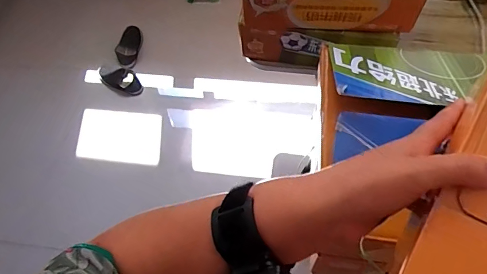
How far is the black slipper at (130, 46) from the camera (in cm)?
185.1
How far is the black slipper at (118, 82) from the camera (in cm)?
177.0
